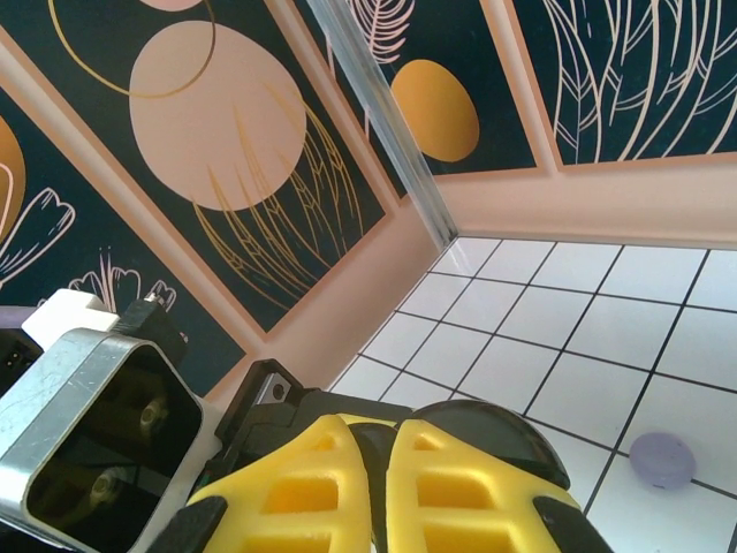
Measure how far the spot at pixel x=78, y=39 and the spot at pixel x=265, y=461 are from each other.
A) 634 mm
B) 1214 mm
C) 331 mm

A)

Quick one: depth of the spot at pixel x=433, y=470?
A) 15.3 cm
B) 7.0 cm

B)

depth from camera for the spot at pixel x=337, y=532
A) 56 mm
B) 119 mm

A)

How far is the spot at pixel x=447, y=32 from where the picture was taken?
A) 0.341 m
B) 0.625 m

B)

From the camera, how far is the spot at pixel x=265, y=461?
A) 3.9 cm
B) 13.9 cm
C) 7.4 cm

C)

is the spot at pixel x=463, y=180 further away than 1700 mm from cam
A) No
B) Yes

A)

